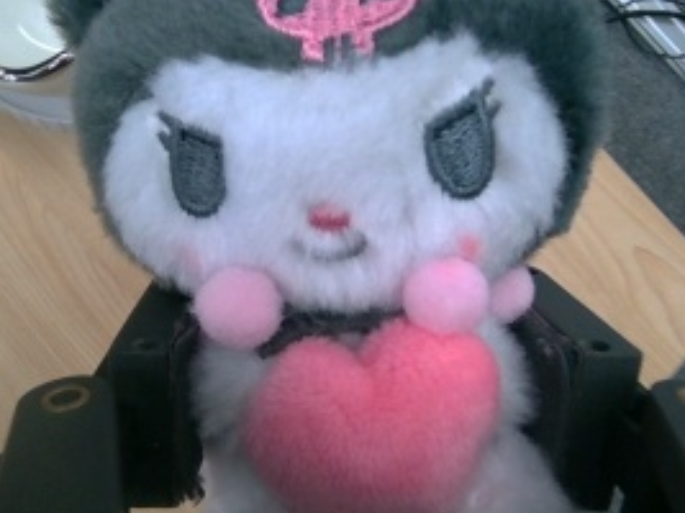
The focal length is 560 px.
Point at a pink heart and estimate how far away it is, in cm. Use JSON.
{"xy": [370, 421], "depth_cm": 6.5}
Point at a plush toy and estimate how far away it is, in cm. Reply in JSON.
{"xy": [339, 103], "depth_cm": 6.4}
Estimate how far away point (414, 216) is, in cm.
6.7
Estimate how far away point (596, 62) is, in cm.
6.6
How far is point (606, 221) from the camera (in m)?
0.34
